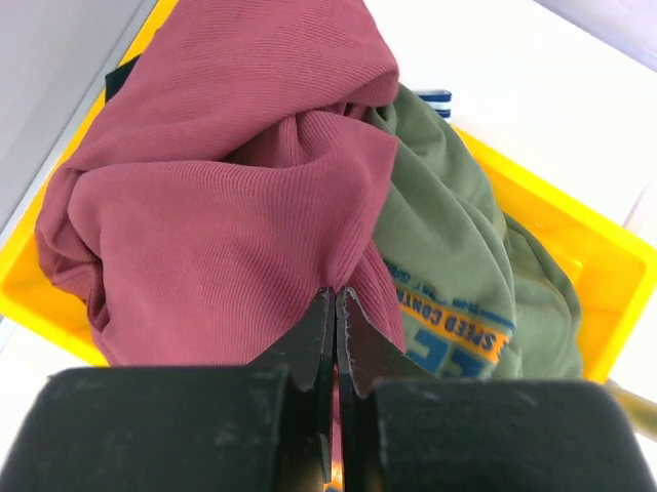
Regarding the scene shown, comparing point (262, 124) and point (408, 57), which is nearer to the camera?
point (262, 124)

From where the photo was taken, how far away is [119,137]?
0.604 feet

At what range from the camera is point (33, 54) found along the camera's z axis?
0.276 meters

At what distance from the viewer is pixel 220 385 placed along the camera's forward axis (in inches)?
1.32

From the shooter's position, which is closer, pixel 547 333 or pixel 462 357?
pixel 462 357

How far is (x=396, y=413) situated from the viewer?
3.2 centimetres

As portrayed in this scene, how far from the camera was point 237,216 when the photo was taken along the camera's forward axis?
0.510ft

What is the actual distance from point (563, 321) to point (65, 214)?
29.5cm

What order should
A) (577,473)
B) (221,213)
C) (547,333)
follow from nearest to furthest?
(577,473) < (221,213) < (547,333)

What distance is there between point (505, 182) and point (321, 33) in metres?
0.159

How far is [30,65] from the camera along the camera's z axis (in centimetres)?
27.9

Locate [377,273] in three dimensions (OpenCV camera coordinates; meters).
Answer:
(0.016, 0.010, 0.152)

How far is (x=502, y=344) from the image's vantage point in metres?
0.165

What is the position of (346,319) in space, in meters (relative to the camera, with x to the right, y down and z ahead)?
(0.003, 0.020, 0.110)

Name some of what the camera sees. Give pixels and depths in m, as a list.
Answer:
- yellow bin (575, 241): 0.286 m
- olive-green printed garment (452, 226): 0.175 m

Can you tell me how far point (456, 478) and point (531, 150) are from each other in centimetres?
34.4

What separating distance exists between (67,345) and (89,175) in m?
0.121

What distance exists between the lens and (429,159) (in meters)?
0.203
